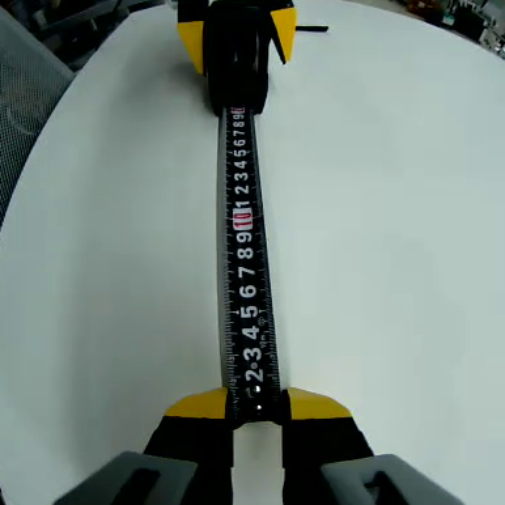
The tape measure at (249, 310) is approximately 2.2 centimetres in width.
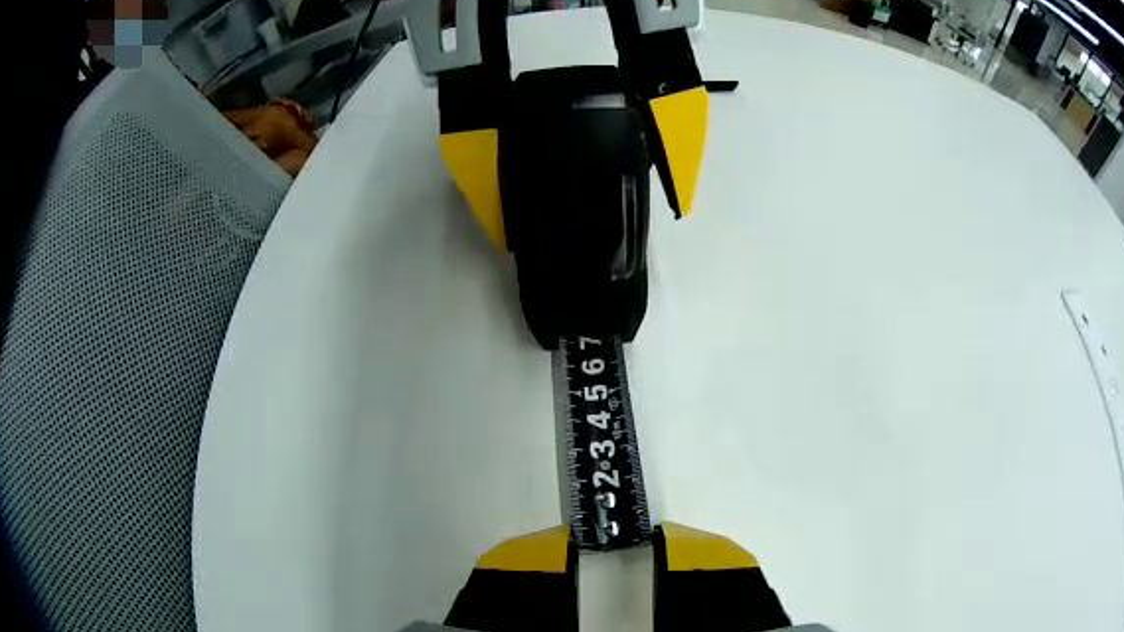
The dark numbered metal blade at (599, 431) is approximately 2.3 centimetres in width.
